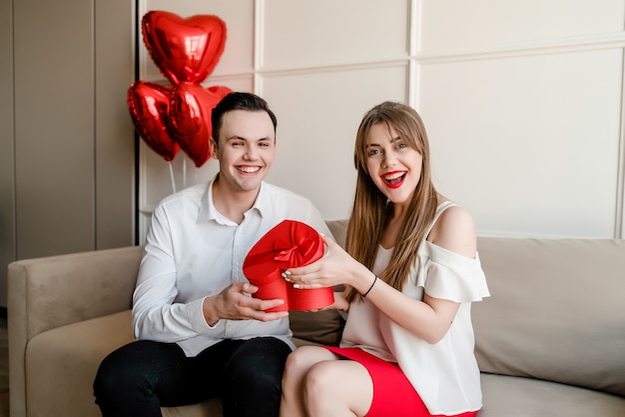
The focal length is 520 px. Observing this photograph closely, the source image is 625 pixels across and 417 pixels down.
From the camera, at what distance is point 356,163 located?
1.40 metres

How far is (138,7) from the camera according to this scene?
276cm

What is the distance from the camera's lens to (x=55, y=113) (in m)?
3.13

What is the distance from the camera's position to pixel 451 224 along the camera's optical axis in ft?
4.05

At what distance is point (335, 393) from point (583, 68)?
4.54ft

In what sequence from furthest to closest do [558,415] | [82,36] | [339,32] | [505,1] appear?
[82,36]
[339,32]
[505,1]
[558,415]

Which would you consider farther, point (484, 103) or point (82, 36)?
point (82, 36)

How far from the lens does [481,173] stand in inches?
76.2

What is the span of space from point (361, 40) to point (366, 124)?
3.08 ft

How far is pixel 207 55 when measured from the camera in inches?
92.4

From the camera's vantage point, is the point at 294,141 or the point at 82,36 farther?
the point at 82,36

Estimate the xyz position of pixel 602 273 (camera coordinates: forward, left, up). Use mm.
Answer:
(1478, -826, -185)

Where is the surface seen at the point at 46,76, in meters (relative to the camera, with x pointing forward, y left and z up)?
(3.16, 1.62, 0.80)

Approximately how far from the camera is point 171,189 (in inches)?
108

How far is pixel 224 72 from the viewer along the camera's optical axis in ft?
8.36

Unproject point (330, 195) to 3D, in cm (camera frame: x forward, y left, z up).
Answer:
(225, -8, 6)

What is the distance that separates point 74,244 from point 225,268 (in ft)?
6.24

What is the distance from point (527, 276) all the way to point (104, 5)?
8.50 ft

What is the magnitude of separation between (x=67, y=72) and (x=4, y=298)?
5.24 feet

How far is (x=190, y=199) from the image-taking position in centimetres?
165

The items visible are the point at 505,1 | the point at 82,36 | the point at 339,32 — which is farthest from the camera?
the point at 82,36

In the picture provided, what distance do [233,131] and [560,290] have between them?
3.49 ft

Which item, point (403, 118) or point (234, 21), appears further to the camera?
point (234, 21)
